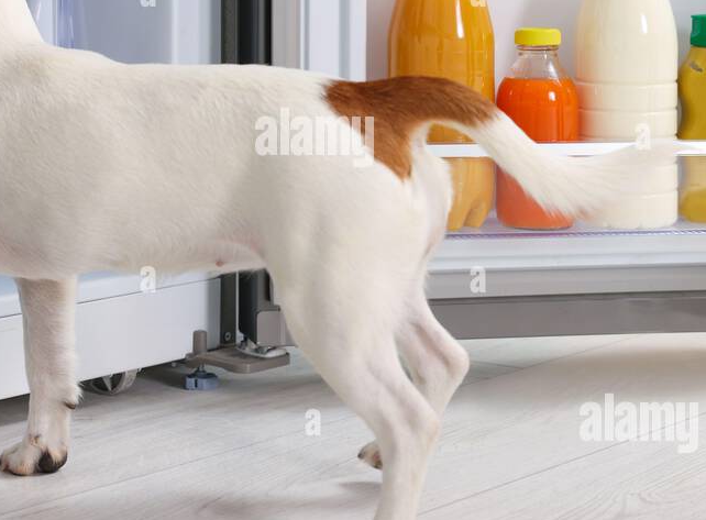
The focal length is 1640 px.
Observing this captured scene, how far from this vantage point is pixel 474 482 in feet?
4.62

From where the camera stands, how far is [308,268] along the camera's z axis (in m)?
1.15

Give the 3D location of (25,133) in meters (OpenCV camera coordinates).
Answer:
(-0.25, -0.10, 1.23)

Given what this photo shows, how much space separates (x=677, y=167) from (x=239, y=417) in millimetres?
540

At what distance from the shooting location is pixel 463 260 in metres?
1.66

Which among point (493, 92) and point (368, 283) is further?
point (493, 92)

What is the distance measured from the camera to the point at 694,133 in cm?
173

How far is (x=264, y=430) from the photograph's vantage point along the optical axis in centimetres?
158

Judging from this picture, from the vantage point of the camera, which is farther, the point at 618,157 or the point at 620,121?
the point at 620,121

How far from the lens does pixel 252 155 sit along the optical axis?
3.83 feet

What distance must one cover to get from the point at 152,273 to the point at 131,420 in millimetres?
316

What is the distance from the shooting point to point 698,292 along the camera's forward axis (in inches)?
67.7

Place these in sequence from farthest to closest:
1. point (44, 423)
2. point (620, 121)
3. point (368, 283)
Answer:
point (620, 121), point (44, 423), point (368, 283)

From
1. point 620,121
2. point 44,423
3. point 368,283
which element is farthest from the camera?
point 620,121

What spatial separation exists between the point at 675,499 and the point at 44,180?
0.57m

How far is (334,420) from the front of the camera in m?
1.62

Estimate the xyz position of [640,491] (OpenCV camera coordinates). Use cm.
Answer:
(24, 19, 138)

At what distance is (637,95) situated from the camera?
5.52 feet

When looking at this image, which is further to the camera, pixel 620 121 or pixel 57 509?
pixel 620 121

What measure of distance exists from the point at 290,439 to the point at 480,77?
0.41 m

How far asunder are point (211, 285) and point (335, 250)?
57cm

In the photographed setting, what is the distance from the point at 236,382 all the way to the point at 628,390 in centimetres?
41

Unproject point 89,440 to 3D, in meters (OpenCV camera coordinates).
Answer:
(-0.24, 0.17, 1.53)
